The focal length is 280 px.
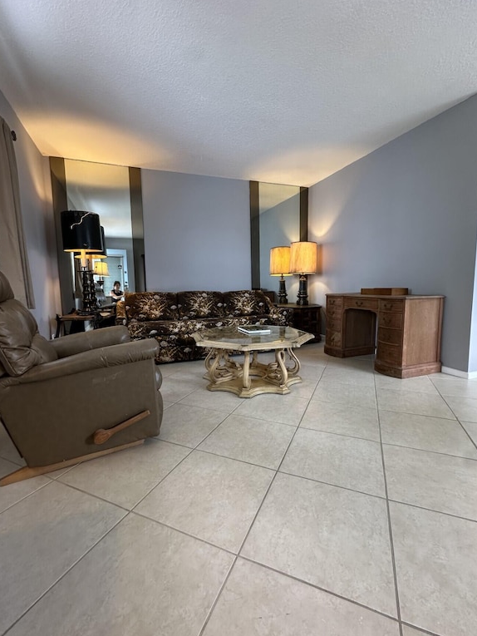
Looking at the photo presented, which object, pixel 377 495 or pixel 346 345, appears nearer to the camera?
pixel 377 495

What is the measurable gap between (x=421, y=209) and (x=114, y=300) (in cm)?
393

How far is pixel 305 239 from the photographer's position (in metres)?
4.73

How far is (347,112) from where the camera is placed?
103 inches

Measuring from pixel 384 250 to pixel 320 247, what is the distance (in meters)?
1.21

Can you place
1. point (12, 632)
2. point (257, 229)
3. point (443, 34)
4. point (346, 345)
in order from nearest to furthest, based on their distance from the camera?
point (12, 632)
point (443, 34)
point (346, 345)
point (257, 229)

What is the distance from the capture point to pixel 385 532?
105cm

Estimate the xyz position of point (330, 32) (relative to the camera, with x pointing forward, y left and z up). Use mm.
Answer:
(1769, -574, 1792)

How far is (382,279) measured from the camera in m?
3.42

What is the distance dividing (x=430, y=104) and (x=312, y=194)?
2115 mm

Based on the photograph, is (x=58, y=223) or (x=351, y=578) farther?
(x=58, y=223)

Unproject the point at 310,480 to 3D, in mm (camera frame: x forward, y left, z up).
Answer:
(1311, -330, -749)

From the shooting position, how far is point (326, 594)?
0.84 metres

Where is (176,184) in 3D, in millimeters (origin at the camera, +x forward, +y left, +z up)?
(4024, 889, 1916)

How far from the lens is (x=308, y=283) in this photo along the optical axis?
4.76 m

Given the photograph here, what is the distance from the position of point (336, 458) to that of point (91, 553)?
114 cm

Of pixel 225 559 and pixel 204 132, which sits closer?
pixel 225 559

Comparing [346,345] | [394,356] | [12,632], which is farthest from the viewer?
[346,345]

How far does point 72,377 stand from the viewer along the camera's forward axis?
1323mm

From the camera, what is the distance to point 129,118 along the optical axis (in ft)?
8.62

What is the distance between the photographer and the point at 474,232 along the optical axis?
2.50m

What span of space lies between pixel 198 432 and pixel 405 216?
306 cm

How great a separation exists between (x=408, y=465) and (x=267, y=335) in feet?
4.24
